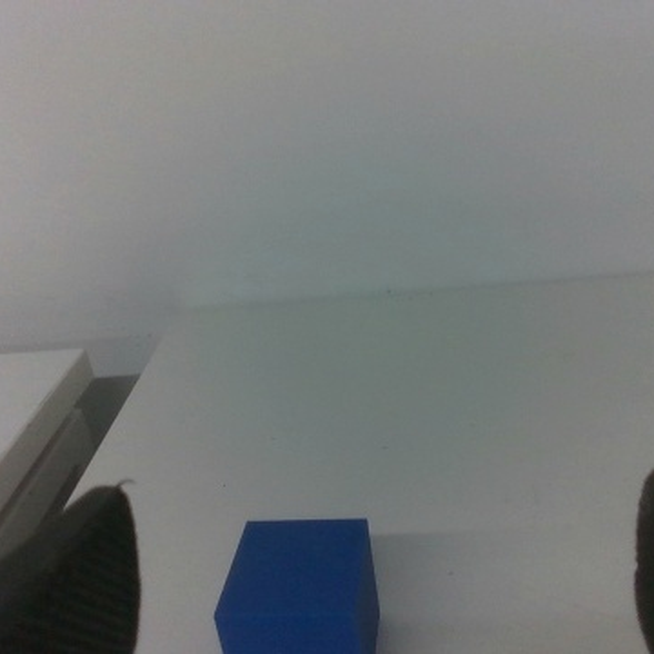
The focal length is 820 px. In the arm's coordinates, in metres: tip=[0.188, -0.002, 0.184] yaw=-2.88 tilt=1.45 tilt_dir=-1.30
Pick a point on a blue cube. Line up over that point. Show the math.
Blue cube: at (297, 602)
Spot straight below the gripper: below the picture
Error right in the picture ~ -0.035 m
Error up in the picture ~ 0.123 m
Picture right, in the arm's axes = (cos(yaw), sin(yaw)) = (cos(-2.88), sin(-2.88)) = (-0.966, -0.259)
Picture up, in the arm's axes = (-sin(yaw), cos(yaw)) = (0.259, -0.966)
Move = error right * picture right + error up * picture up = -0.035 * (-0.966, -0.259) + 0.123 * (0.259, -0.966) = (0.066, -0.110) m
New position = tip + move = (0.188, -0.002) + (0.066, -0.110) = (0.254, -0.112) m
Distance to move = sqrt(0.066**2 + (-0.110)**2) = 0.128 m
Lined up before moving (within 0.02 m)? 0.128 >= 0.02, so no
